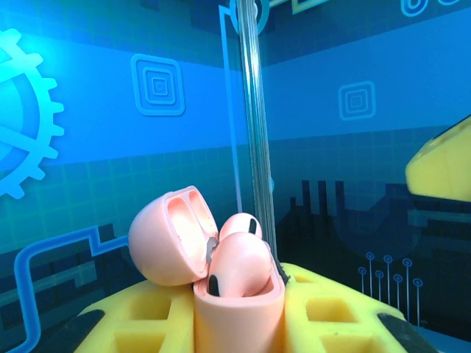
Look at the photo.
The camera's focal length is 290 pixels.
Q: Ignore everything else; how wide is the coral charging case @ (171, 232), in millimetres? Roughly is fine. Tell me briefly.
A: Around 22 millimeters across.
